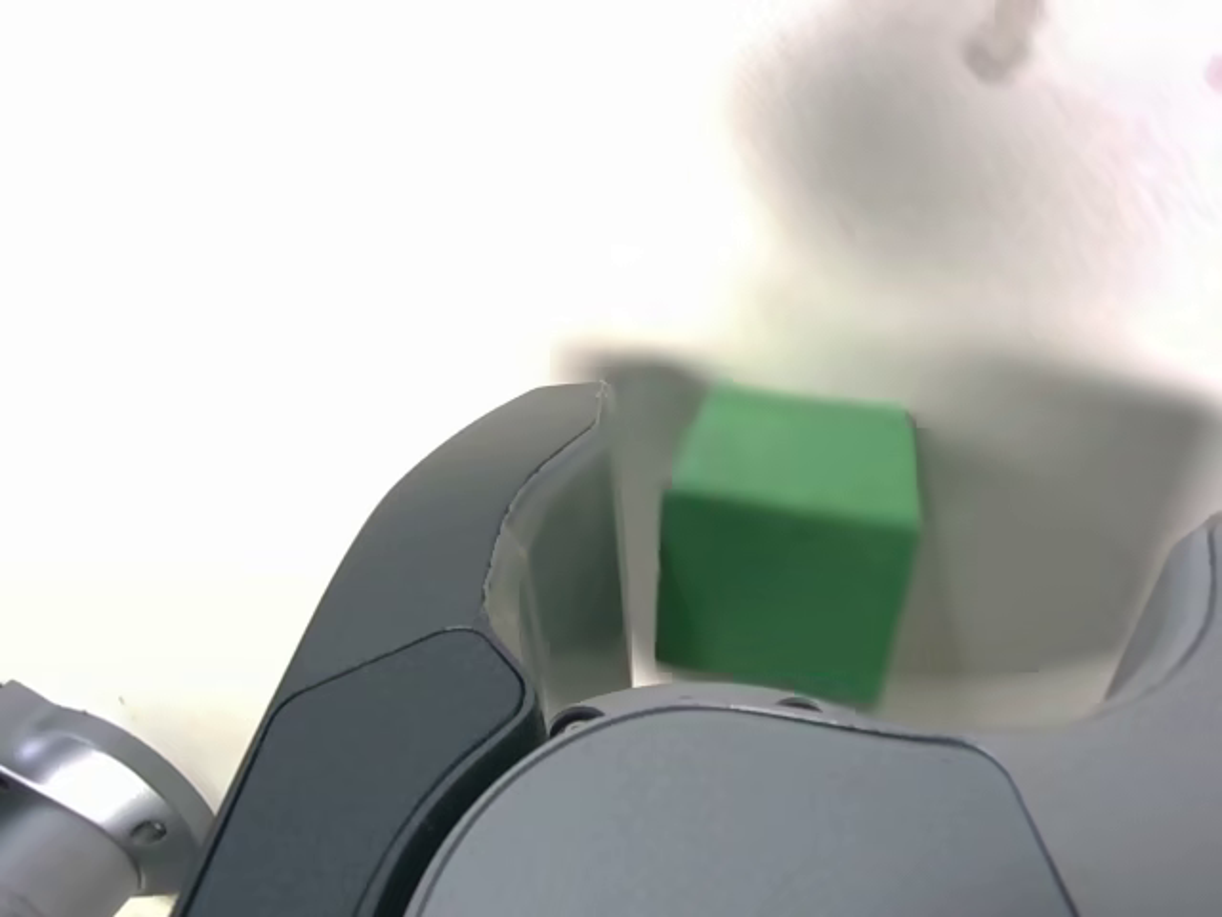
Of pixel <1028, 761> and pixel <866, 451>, pixel <1028, 761> is higher.
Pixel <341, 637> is 9.2 cm above the tabletop.
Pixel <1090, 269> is 0.0 cm above the tabletop.
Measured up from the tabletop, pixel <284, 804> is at 10.8 cm.
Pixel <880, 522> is 4.0 cm above the tabletop.
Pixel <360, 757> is 10.3 cm above the tabletop.
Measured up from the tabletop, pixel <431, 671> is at 9.3 cm.
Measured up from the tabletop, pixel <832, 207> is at 0.0 cm.
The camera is 13.7 cm above the tabletop.
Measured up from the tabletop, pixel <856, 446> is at 2.0 cm.
